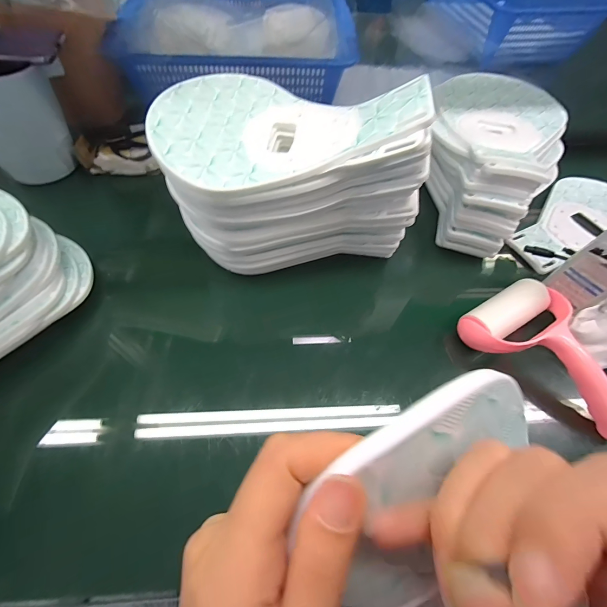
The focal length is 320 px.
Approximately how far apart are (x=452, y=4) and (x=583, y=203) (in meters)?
0.590

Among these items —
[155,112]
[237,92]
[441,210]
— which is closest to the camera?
[155,112]

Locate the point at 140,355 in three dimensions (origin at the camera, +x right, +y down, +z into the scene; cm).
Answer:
(-57.2, 18.2, 112.6)

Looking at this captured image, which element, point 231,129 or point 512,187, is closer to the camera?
point 231,129

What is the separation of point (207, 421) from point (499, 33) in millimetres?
1262

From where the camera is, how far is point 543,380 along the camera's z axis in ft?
1.186

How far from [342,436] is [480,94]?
0.551 metres

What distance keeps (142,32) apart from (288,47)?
0.750 feet

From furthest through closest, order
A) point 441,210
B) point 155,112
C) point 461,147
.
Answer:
point 441,210
point 461,147
point 155,112

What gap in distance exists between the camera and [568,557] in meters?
0.070

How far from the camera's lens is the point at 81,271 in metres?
0.383

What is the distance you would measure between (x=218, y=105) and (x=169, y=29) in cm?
33.3

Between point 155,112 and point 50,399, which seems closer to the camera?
point 155,112

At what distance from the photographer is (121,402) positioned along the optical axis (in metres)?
1.103

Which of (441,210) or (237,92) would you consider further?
(441,210)

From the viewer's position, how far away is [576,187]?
520 mm

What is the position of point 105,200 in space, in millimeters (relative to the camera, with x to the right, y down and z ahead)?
(-416, -216, 674)

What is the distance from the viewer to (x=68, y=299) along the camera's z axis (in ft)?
1.167

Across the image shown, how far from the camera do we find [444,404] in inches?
4.53

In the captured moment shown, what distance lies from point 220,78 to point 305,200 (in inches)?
6.68

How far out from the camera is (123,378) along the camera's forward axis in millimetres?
1108

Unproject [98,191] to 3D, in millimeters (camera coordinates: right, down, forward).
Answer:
(-417, -229, 654)

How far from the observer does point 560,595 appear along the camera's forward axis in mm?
68
